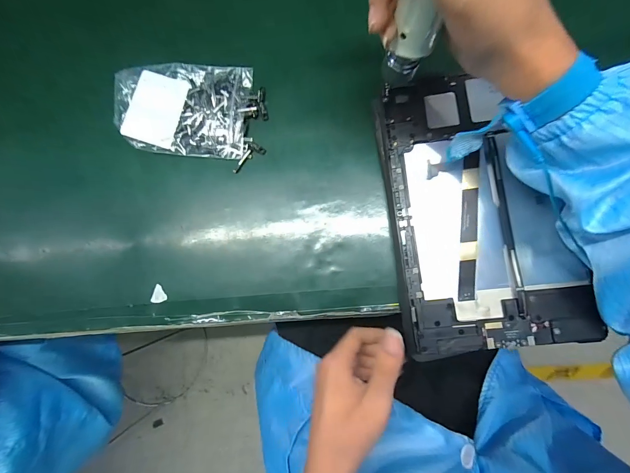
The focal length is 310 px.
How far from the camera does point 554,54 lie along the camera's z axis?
0.180 meters

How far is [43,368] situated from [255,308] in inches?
17.13

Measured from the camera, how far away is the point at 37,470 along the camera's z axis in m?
0.516

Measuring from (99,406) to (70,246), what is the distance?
1.407 feet

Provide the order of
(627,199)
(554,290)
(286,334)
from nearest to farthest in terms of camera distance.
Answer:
(627,199)
(554,290)
(286,334)

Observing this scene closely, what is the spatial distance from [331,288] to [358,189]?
10.0 centimetres

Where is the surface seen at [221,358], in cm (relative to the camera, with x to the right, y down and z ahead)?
(-31.4, 40.8, 104.1)

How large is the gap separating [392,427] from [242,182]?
1.024 ft

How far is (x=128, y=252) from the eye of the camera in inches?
12.86

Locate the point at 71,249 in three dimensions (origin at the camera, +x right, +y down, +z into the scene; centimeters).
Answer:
(-26.2, 1.4, 33.5)

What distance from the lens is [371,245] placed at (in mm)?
300

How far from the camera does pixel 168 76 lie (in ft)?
1.059

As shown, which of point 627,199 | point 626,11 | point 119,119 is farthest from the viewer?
point 626,11

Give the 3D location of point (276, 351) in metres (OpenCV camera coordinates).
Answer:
(-0.064, 0.188, 0.511)

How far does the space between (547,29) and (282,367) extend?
0.487 meters

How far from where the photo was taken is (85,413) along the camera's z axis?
56.0 centimetres

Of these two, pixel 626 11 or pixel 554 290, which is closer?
pixel 554 290

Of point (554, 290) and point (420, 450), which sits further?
point (420, 450)

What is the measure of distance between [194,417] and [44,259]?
91.9 centimetres

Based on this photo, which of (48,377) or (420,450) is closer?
(420,450)

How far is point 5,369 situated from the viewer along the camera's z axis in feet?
1.439

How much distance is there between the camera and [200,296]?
31.4cm

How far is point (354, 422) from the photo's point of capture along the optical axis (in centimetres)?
24.9
